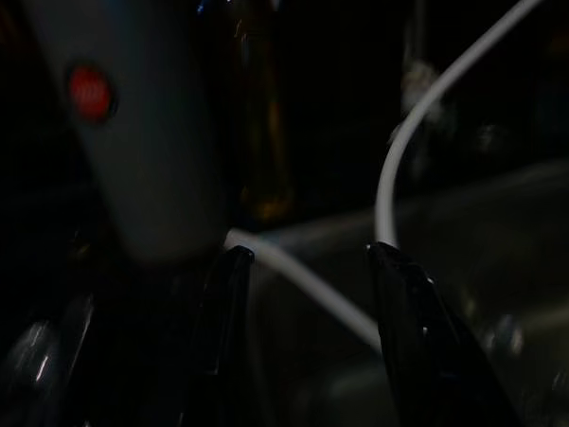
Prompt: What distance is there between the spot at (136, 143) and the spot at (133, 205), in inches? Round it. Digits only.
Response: 2

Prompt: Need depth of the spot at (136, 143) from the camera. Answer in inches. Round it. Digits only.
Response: 11

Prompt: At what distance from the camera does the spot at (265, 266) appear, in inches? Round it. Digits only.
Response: 15

